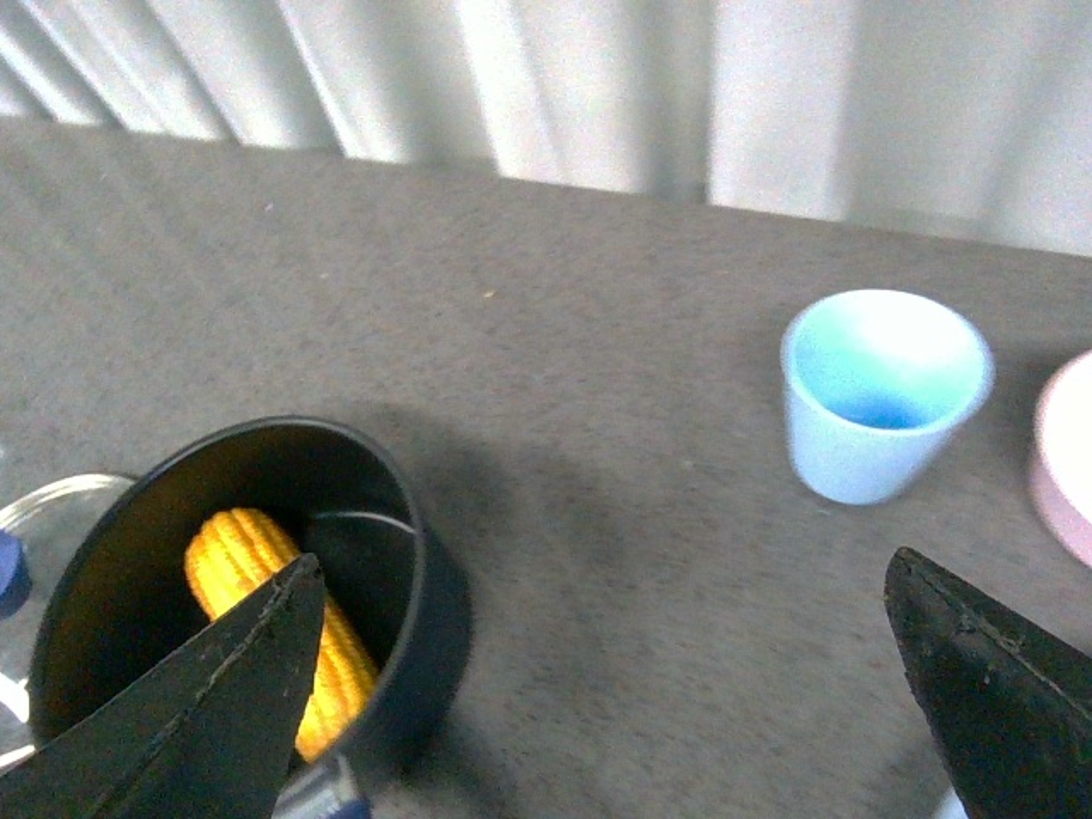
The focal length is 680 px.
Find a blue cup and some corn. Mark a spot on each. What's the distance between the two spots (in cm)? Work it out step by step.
Blue cup: at (884, 367), depth ~ 31.4 cm
Corn: at (241, 546), depth ~ 33.0 cm
Difference in the image plane ~ 31.8 cm
Depth difference = 33.0 - 31.4 = 1.6 cm
Straight-line distance = sqrt(difference in the image plane**2 + depth difference**2) = sqrt(31.8**2 + 1.6**2) = 31.8 cm
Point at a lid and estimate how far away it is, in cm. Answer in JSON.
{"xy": [46, 524], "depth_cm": 42.6}
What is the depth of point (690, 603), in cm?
32.3
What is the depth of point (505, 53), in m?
0.453
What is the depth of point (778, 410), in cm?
37.5
